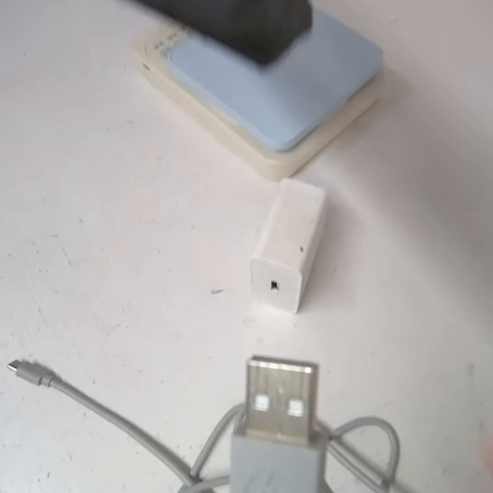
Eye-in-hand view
**Question:** Could you tell me whether the small white charger cube would fit into a gap 3 inches wide? Answer in JSON.
**Answer:** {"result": true}

